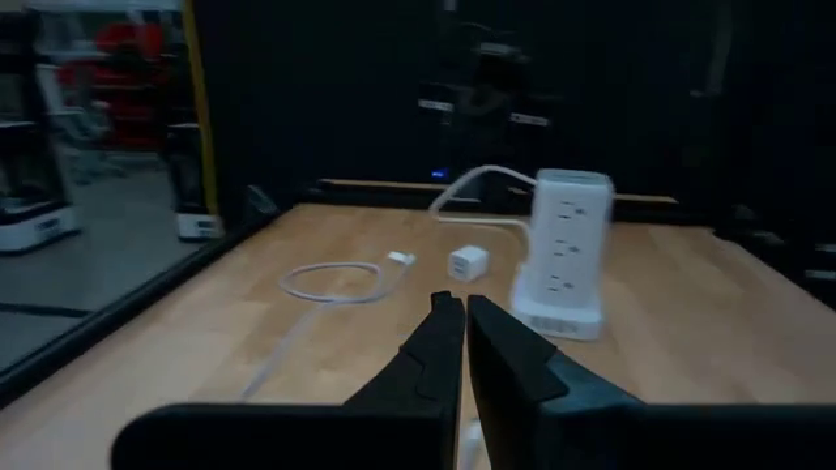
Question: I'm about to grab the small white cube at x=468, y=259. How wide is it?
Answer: 4.8 centimeters

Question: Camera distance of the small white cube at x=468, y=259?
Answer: 51.6 centimeters

